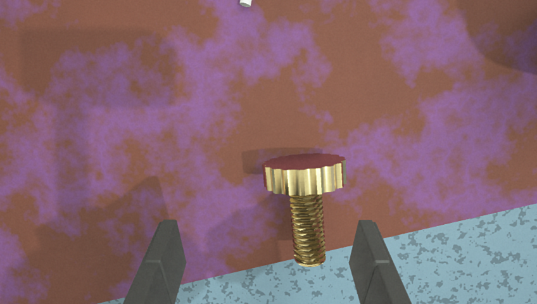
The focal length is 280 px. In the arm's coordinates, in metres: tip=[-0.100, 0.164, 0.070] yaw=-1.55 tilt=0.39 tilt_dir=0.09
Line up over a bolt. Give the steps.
Bolt: at (308, 208)
Spot straight below the gripper: (270, 202)
Offset right in the picture ≈ 0.018 m
Offset up in the picture ≈ 0.007 m (measured in the arm's xy plane; from this camera angle, the point appears below the landing spot)
Picture right, in the arm's axes = (cos(yaw), sin(yaw)) = (cos(-1.55), sin(-1.55)) = (0.021, -1.000)
Picture up, in the arm's axes = (-sin(yaw), cos(yaw)) = (1.000, 0.021)
Move = offset right × picture right + offset up × picture up = 0.018 × (0.021, -1.000) + 0.007 × (1.000, 0.021) = (0.007, -0.018) m
New position = tip + move = (-0.100, 0.164) + (0.007, -0.018) = (-0.093, 0.146) m
Length of the move = √(0.007² + (-0.018)²) = 0.019 m
Lined up already (within 0.02 m)? 0.019 < 0.02, so yes
